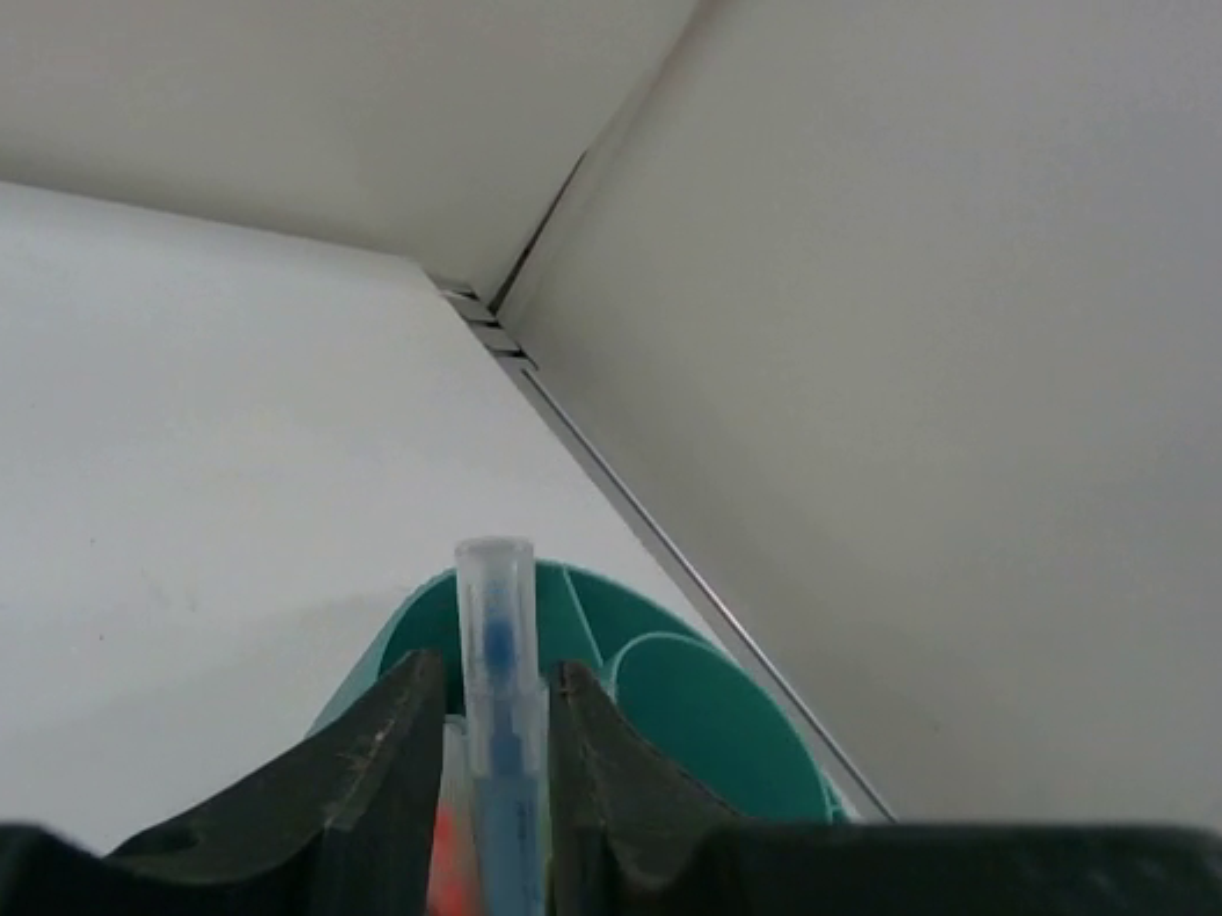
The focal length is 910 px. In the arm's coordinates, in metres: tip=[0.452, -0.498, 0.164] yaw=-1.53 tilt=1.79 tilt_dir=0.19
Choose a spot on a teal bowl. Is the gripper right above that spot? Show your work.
Teal bowl: at (726, 715)
Going straight down, the gripper lands at: (493, 673)
Gap right in the picture ≈ 0.078 m
Gap up in the picture ≈ 0.050 m (as if seen from straight overhead; perspective puts the point's pixel below the landing spot)
Picture right, in the arm's axes = (cos(yaw), sin(yaw)) = (cos(-1.53), sin(-1.53)) = (0.041, -0.999)
Picture up, in the arm's axes = (-sin(yaw), cos(yaw)) = (0.999, 0.041)
Move = gap right × picture right + gap up × picture up = 0.078 × (0.041, -0.999) + 0.050 × (0.999, 0.041) = (0.053, -0.076) m
New position = tip + move = (0.452, -0.498) + (0.053, -0.076) = (0.505, -0.574) m
Length of the move = √(0.053² + (-0.076)²) = 0.093 m
Lined up (within 0.02 m)? 0.093 ≥ 0.02, so no
